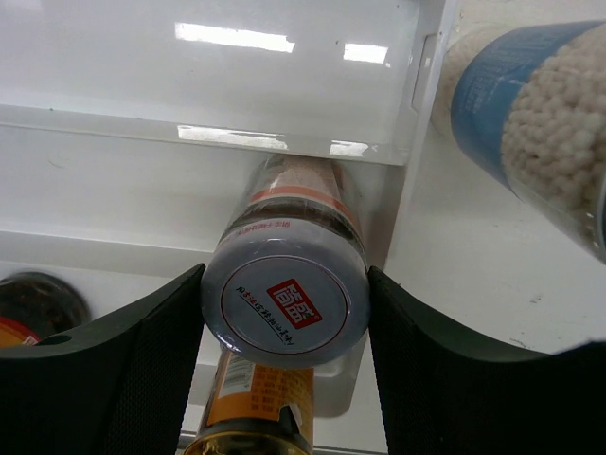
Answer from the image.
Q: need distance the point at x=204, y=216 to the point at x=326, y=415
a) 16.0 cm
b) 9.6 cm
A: a
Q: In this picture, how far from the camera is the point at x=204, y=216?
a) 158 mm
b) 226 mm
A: b
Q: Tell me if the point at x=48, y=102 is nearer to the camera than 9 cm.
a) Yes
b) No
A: b
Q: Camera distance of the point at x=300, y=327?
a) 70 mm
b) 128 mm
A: b
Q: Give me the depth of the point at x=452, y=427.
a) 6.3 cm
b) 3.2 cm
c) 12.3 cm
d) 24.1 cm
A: a
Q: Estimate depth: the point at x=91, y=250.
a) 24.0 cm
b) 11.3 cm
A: a
